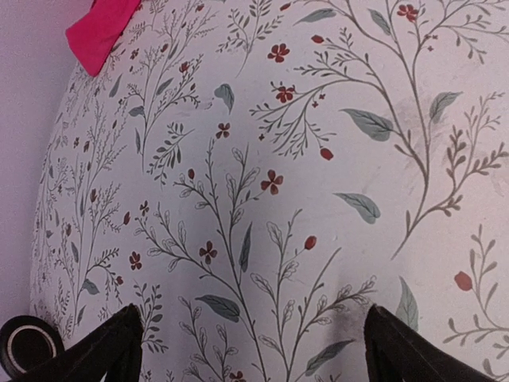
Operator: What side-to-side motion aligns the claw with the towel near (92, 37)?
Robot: About 22.3 cm to the left, I think.
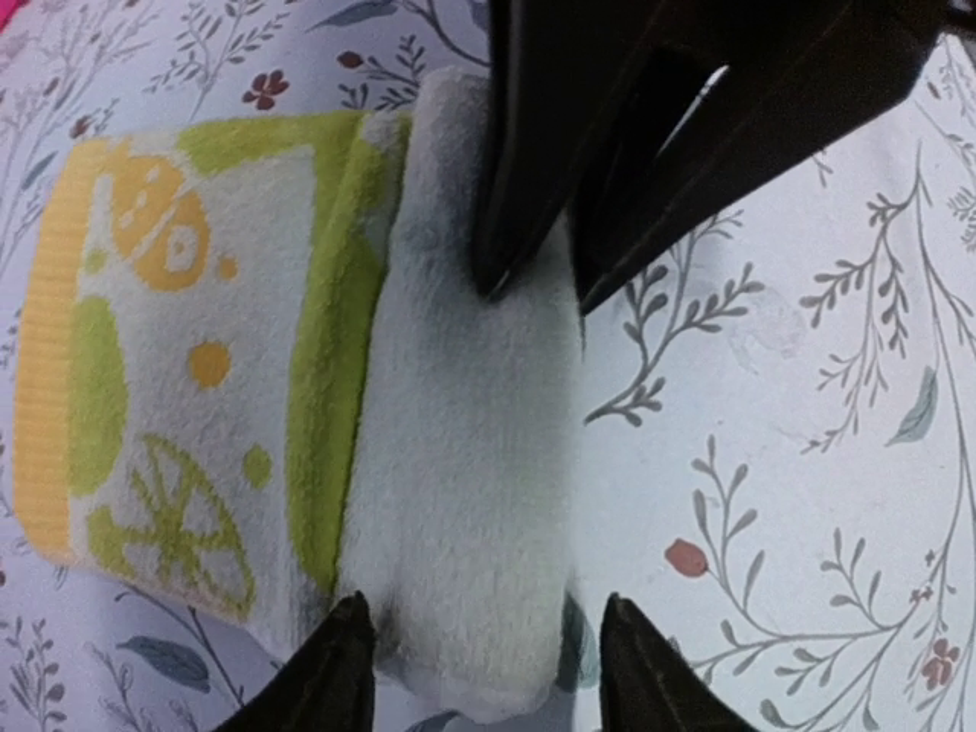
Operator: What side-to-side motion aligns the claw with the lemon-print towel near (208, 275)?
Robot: About 6.6 cm to the left, I think.
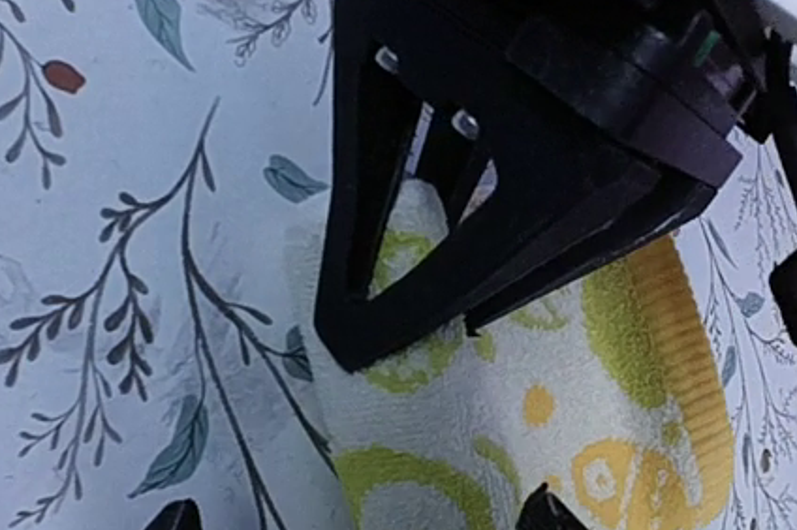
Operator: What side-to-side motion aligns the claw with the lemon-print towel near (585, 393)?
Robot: About 6.5 cm to the right, I think.
